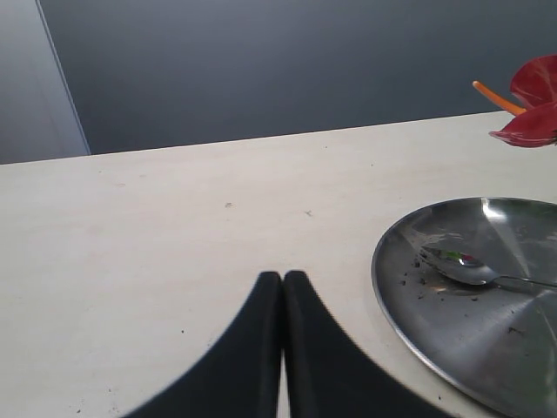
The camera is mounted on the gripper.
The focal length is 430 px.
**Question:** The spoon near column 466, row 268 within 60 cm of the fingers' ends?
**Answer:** Yep.

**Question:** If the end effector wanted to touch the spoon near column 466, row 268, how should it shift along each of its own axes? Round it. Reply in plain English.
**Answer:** The gripper should go 17 cm right, 13 cm down and 24 cm forward.

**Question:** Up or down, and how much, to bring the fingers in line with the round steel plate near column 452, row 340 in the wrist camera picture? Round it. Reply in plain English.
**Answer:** 15 cm down.

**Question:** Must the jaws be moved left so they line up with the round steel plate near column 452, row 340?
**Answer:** Nope.

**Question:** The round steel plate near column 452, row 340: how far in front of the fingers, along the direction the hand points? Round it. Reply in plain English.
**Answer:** About 16 cm, forward only.

